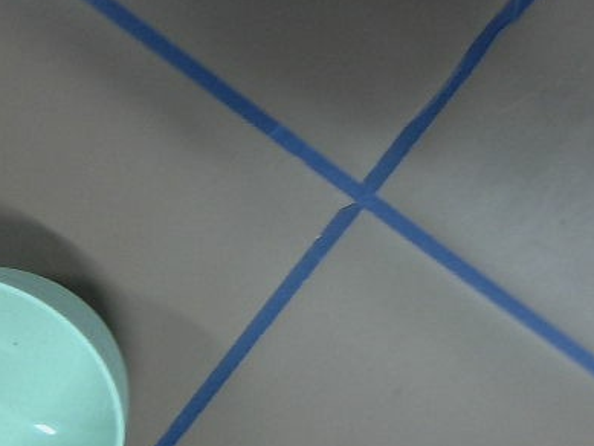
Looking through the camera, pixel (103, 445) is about 0.39 m away.
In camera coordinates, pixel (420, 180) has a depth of 0.38 m.
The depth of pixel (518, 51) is 0.36 m.
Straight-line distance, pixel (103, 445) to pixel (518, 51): 0.31 m.
